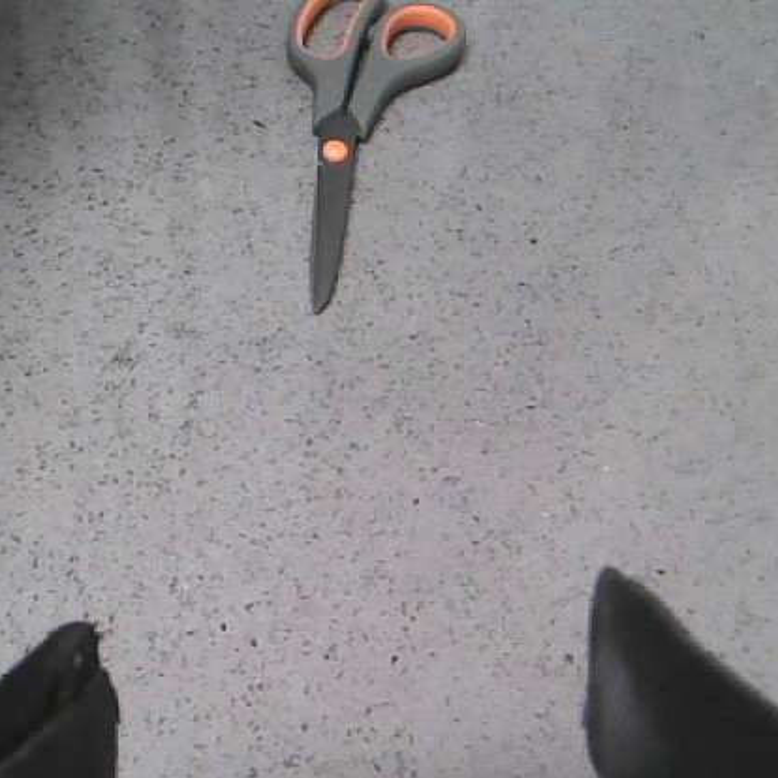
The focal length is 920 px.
From the hand camera's perspective, the scissors is offset from the gripper centerline by 7.1 cm up.
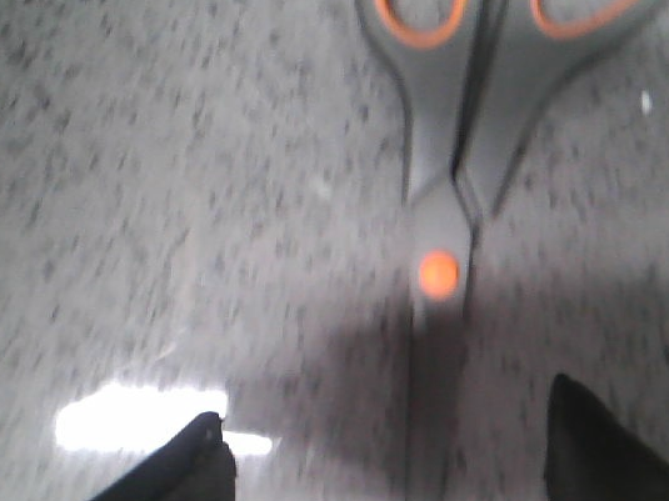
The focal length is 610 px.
From the hand camera's perspective, the scissors is offset from the gripper centerline by 6.5 cm up.
